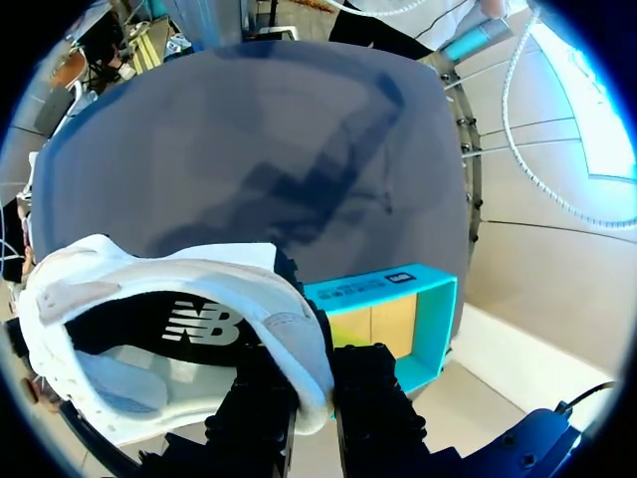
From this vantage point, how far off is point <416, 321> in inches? 20.7 inches
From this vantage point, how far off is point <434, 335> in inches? 17.6 inches
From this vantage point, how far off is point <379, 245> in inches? 18.8 inches
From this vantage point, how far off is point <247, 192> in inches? 15.8 inches
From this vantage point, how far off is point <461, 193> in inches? 20.6 inches
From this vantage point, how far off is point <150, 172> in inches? 13.5 inches
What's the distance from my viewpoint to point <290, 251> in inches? 17.1 inches
